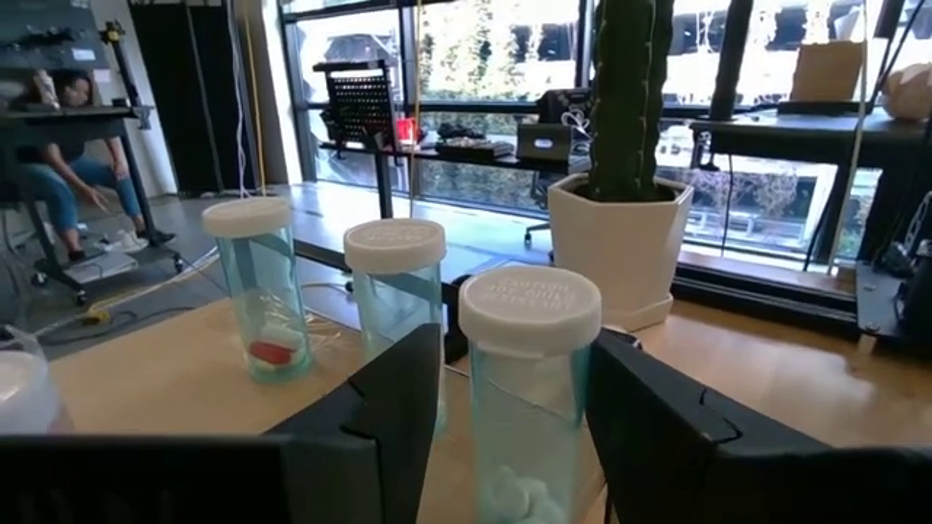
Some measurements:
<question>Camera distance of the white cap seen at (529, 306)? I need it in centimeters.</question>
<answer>8.9 cm</answer>
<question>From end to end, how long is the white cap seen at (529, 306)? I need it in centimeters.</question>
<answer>2.7 cm</answer>
